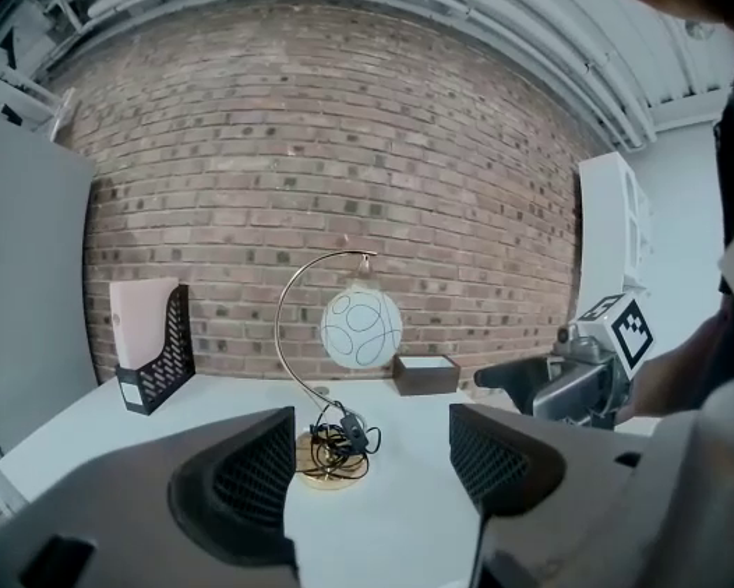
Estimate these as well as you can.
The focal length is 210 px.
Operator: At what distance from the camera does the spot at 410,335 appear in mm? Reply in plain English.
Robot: That's 731 mm.
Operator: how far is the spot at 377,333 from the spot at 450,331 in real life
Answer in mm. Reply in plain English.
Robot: Somewhere around 576 mm.
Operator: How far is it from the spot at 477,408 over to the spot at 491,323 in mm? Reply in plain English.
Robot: Looks like 884 mm.
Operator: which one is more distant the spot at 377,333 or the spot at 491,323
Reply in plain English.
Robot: I think the spot at 491,323.
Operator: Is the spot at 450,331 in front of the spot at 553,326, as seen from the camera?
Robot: yes
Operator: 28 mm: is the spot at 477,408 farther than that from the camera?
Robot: yes
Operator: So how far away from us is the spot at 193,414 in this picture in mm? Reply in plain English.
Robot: Roughly 397 mm.
